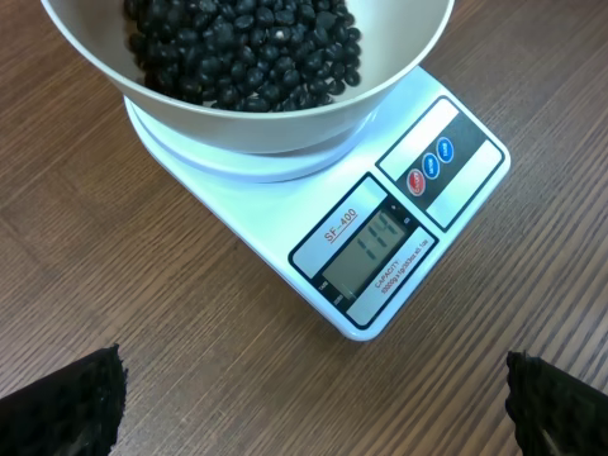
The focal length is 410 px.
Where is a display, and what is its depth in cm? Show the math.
Location: (373, 245)
Edge pixels: (336, 288), (394, 220)
Size in pixels = √((394 - 336)² + (288 - 220)²) = 89 px
Real size ≈ 4.9 cm
Distance from the camera = focal length · real size / size in pixels = 410 · 4.9 / 89 = 22.6 cm
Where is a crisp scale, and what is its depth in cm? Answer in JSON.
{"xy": [351, 209], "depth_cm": 22.3}
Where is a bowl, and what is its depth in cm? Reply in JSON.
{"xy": [402, 24], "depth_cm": 20.5}
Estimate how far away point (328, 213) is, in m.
0.220
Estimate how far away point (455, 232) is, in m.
0.235
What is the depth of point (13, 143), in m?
0.232
